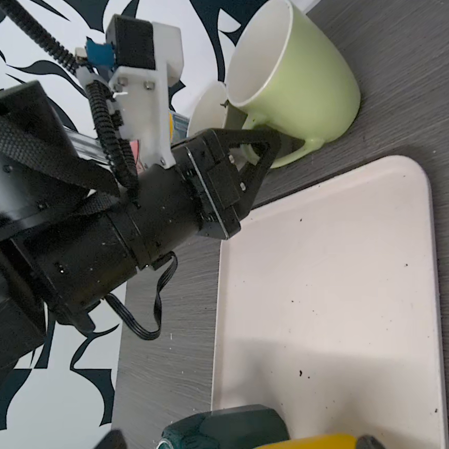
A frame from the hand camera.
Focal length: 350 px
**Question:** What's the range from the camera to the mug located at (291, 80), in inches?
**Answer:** About 10.6 inches

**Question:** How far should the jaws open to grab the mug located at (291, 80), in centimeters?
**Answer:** About 8.8 centimeters

